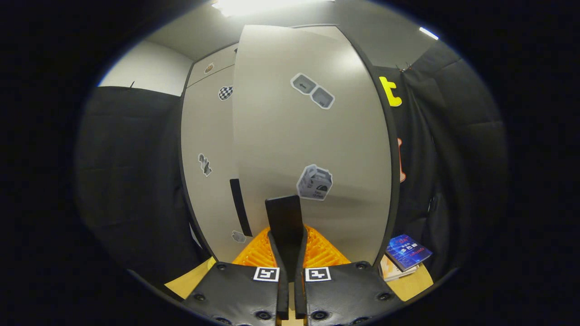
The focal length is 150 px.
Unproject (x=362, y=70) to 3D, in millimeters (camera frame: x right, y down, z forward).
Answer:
(139, -210, 197)

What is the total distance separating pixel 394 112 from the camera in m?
0.699

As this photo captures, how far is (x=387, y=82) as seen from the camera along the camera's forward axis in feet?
2.257

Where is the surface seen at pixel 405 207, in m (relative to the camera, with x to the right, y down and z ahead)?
(0.788, 0.321, 0.734)

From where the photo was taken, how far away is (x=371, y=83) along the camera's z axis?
198 millimetres

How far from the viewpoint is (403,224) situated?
72.7 cm

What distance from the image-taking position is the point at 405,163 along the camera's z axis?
71.4cm

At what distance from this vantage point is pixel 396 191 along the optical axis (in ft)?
0.698

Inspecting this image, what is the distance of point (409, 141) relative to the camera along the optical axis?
696 mm

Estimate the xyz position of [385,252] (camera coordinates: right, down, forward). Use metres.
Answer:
(0.444, 0.462, 0.452)

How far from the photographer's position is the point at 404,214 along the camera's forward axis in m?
0.732
